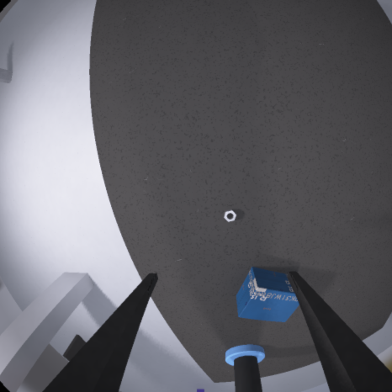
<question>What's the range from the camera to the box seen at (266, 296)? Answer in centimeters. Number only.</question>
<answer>18.5</answer>
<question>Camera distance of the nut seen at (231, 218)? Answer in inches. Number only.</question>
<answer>8.3</answer>
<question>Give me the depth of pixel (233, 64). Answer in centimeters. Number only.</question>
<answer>17.3</answer>
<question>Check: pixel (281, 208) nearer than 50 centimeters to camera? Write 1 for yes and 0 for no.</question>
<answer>1</answer>
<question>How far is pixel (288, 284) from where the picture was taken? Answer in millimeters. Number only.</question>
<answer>197</answer>
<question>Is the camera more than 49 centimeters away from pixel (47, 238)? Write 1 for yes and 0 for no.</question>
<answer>1</answer>
